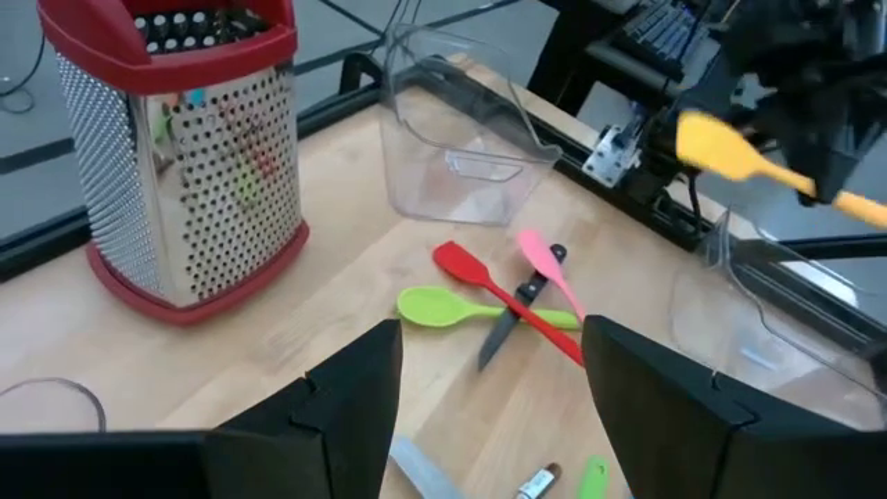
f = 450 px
If the image were rotated 180 degrees, which side of the red spoon at column 451, row 255 would the yellow spatula at column 715, row 150 be on, left or right?
[a] left
[b] right
Answer: a
If you removed whichever of the blade at column 410, row 462 or the yellow spatula at column 715, row 150 is further right in the image, which would remain?
[a] the blade
[b] the yellow spatula
Answer: a
If the image is revealed gradually from the bottom up, which of the red spoon at column 451, row 255 or the yellow spatula at column 715, row 150 appears last?
[a] the yellow spatula
[b] the red spoon
Answer: a
